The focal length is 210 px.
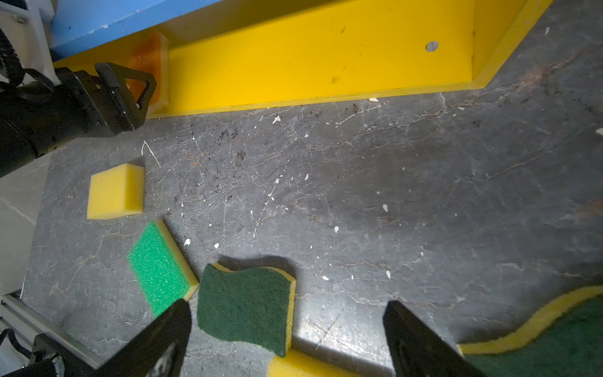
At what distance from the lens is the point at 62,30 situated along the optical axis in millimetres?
204

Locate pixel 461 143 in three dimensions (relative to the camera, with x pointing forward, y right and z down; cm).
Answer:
(18.4, 15.2, -3.7)

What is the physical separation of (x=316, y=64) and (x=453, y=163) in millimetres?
166

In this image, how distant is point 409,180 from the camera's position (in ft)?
0.65

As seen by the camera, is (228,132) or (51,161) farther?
(51,161)

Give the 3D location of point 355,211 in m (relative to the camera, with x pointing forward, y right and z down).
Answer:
(0.212, 0.068, 0.022)

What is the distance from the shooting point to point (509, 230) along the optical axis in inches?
6.48

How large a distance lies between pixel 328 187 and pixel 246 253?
4.78 inches

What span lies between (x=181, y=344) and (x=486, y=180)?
233mm

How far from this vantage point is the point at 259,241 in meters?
0.25

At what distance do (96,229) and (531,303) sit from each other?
1.891 ft

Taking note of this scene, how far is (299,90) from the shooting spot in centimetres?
24.3

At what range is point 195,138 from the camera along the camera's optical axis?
31.5cm

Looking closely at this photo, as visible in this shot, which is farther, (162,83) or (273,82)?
(162,83)

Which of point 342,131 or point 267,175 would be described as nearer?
point 342,131

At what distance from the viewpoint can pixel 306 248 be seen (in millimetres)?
227

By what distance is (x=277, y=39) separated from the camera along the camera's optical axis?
0.26m
